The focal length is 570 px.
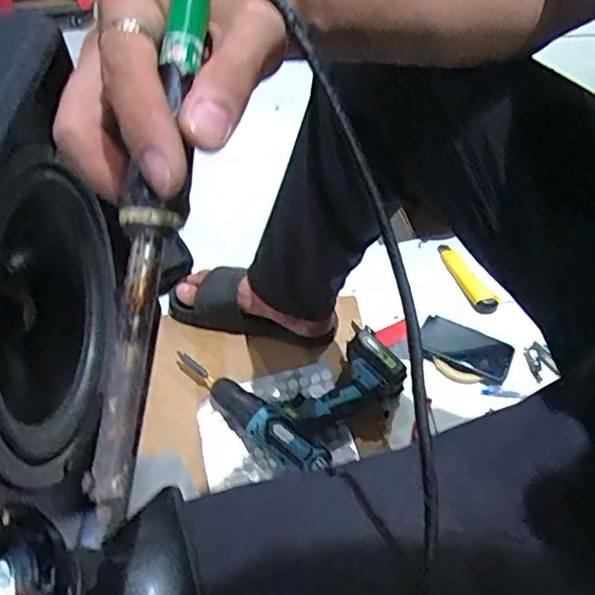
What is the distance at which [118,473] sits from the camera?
204 mm

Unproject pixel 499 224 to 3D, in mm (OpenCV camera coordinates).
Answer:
(158, -57, 443)

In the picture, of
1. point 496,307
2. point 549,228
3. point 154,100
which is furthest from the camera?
point 496,307

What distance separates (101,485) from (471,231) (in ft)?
1.103

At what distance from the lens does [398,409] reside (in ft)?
2.725

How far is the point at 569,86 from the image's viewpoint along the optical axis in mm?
417

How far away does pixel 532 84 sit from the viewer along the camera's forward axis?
41.1cm

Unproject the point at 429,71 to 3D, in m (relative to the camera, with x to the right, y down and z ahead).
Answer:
(0.092, -0.157, 0.390)

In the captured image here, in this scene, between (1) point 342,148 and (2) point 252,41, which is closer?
(2) point 252,41

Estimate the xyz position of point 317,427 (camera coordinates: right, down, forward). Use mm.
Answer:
(28, 175, 775)

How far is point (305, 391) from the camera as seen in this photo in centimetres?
84.2

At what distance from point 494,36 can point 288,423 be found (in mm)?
528

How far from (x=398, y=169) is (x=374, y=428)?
1.625 ft

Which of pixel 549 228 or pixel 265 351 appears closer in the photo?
pixel 549 228

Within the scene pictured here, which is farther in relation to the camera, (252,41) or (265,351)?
(265,351)

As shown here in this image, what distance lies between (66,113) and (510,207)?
0.335 meters

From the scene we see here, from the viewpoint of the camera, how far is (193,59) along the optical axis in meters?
0.223

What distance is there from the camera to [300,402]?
81.1cm

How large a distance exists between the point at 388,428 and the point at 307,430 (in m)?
0.129

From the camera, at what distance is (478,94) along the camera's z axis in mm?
409

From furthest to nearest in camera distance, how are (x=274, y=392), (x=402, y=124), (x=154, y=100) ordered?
(x=274, y=392), (x=402, y=124), (x=154, y=100)

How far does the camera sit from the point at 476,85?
40.6 centimetres

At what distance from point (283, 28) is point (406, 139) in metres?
0.189
